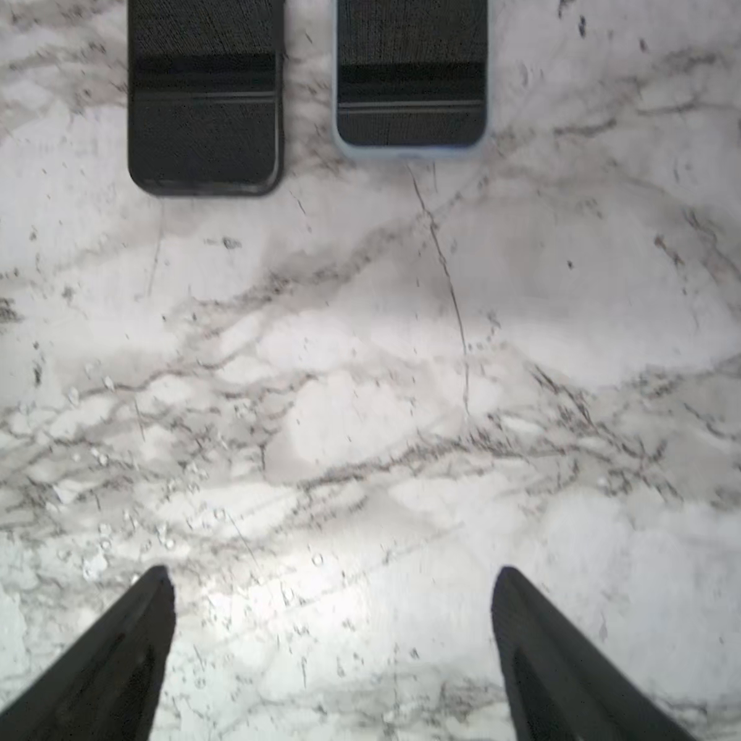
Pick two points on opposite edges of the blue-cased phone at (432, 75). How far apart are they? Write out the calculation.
Physical size ≈ 7.0 cm
Opposite edges: (336, 75), (488, 75)
Size in the image = 488 - 336 = 152 px
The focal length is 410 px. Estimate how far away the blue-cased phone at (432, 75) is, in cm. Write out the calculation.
Depth = focal length × physical size / size in the image = 410 × 7.0 / 152 = 18.9 cm
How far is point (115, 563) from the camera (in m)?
0.21
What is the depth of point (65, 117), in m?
0.20
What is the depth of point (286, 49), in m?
0.20
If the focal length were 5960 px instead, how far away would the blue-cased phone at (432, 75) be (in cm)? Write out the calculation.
Depth = focal length × physical size / size in the image = 5960 × 7.0 / 152 = 274.5 cm
